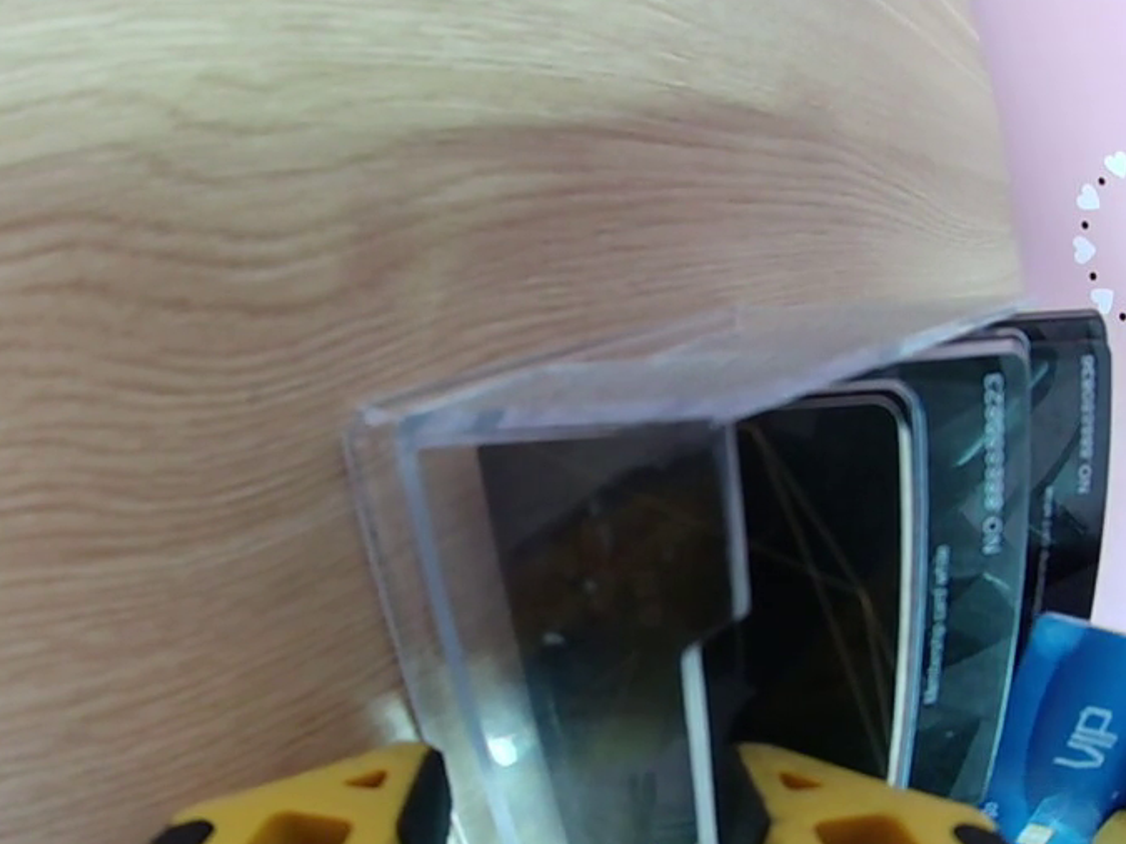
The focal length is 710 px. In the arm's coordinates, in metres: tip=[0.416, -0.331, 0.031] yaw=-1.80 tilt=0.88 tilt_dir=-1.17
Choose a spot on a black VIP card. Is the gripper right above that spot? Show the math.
Black VIP card: at (831, 462)
Spot straight below the gripper: (512, 738)
Gap right in the picture ≈ 0.013 m
Gap up in the picture ≈ 0.045 m
Picture right, in the arm's axes = (cos(yaw), sin(yaw)) = (cos(-1.80), sin(-1.80)) = (-0.227, -0.974)
Picture up, in the arm's axes = (-sin(yaw), cos(yaw)) = (0.974, -0.227)
Move = gap right × picture right + gap up × picture up = 0.013 × (-0.227, -0.974) + 0.045 × (0.974, -0.227) = (0.041, -0.023) m
Goal = tip + move = (0.416, -0.331) + (0.041, -0.023) = (0.457, -0.354) m
Distance to move = √(0.041² + (-0.023)²) = 0.047 m
Lined up (within 0.02 m)? 0.047 ≥ 0.02, so no
